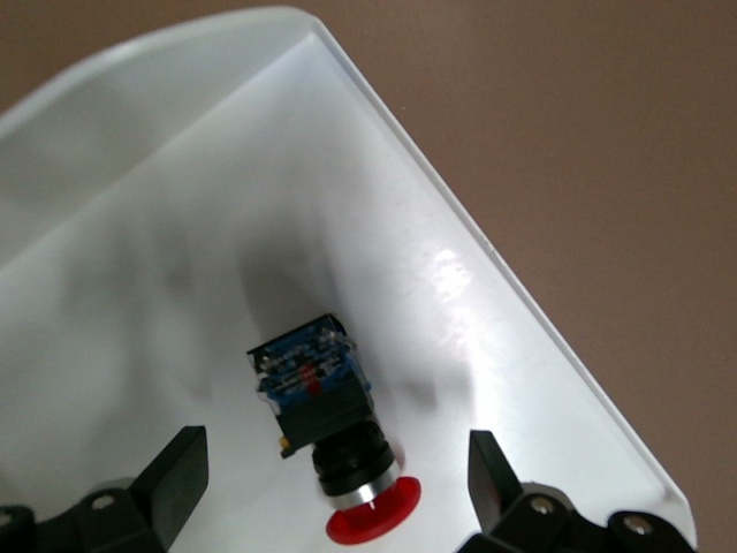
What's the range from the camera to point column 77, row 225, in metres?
0.193 m
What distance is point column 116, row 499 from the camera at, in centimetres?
10.7 cm
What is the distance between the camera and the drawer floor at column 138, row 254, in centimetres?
19.3 cm
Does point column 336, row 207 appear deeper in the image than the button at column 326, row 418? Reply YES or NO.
YES
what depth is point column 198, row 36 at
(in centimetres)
15.3 cm
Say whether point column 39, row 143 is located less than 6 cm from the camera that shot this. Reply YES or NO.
NO
